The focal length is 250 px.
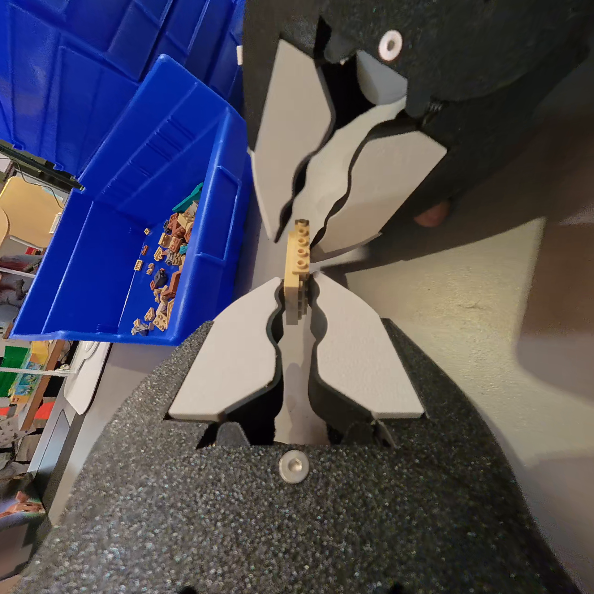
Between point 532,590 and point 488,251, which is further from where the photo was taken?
point 488,251

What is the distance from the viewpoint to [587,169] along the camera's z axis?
97 millimetres

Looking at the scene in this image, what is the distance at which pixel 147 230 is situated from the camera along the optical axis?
0.41 m

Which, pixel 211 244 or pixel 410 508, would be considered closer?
pixel 410 508

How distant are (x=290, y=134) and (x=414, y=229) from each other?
0.08 m

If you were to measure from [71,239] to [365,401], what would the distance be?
44.3 cm

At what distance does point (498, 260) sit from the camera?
0.350 feet

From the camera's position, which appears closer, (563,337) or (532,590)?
(532,590)

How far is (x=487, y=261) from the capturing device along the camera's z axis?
0.359 feet

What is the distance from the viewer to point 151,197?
0.34 m

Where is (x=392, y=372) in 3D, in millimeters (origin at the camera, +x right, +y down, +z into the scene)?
(28, 22, 74)

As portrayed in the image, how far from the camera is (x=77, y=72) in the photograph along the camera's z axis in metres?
0.22

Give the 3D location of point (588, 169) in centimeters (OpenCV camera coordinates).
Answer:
(11.4, -5.0, 9.7)

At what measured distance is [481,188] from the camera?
119mm

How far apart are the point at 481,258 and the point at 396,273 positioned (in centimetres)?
3.7

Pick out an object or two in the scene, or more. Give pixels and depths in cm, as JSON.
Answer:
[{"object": "blue bin", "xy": [96, 257], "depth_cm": 35.9}]

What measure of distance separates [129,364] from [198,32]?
0.38m

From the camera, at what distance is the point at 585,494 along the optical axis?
0.08 metres
